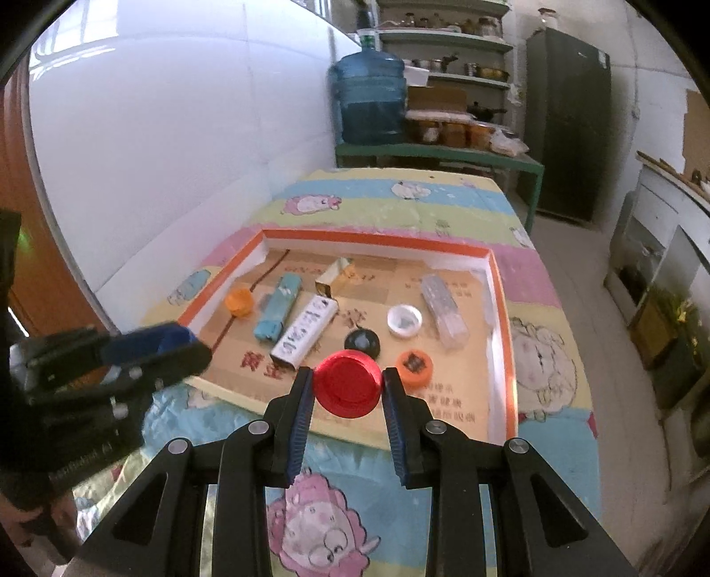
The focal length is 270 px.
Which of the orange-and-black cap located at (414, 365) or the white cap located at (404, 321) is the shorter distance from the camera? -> Going with the orange-and-black cap.
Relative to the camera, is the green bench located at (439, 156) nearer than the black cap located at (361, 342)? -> No
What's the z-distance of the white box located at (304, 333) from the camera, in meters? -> Around 0.232 m.
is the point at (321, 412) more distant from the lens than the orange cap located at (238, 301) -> No
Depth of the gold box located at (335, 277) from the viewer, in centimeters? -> I'd estimate 27.4 cm.
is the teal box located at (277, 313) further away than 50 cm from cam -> No
